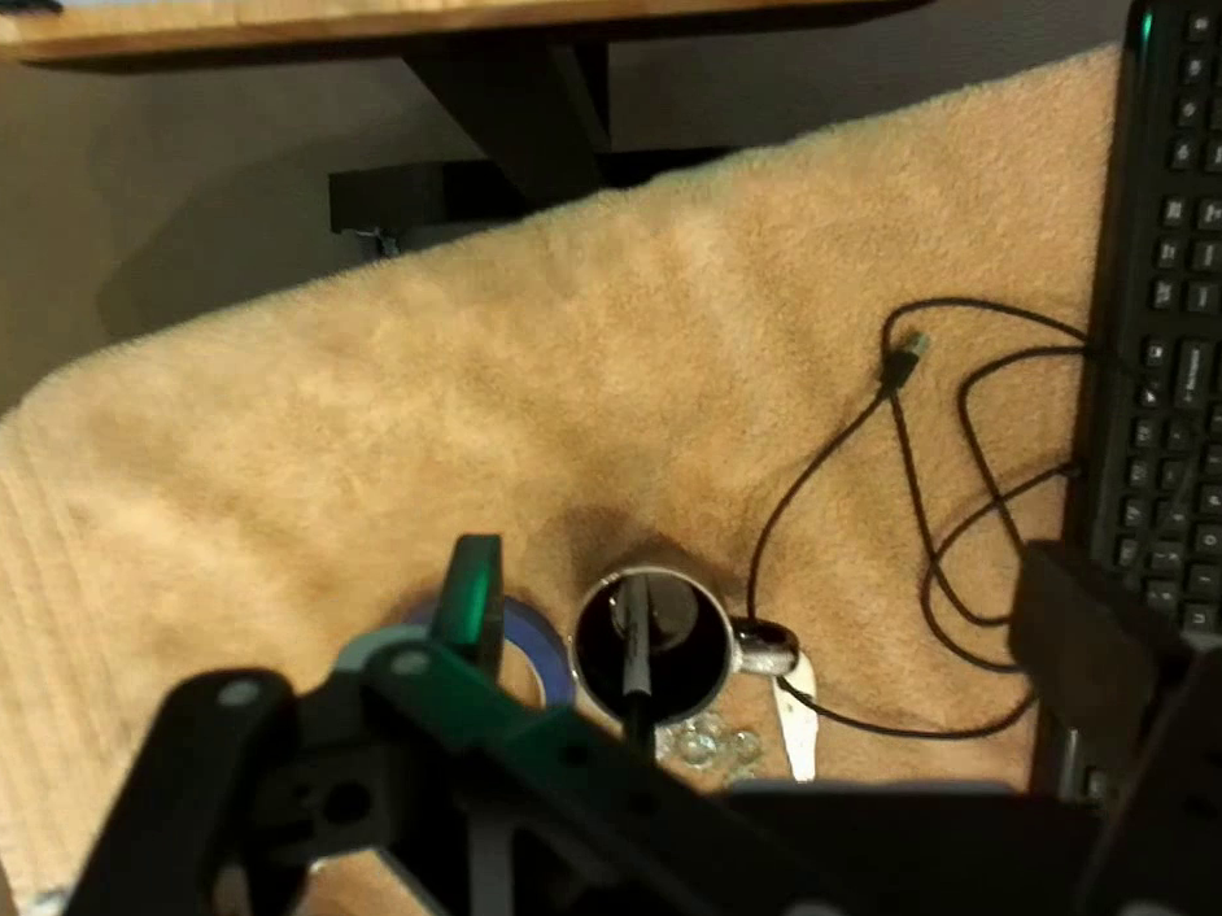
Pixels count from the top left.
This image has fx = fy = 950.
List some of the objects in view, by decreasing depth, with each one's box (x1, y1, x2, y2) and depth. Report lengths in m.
clear glass bead: [676, 729, 720, 769], 0.498 m
clear glass bead: [726, 729, 763, 764], 0.494 m
white utility knife: [771, 651, 819, 781], 0.491 m
black mug: [572, 554, 798, 725], 0.474 m
black pen: [615, 577, 655, 758], 0.463 m

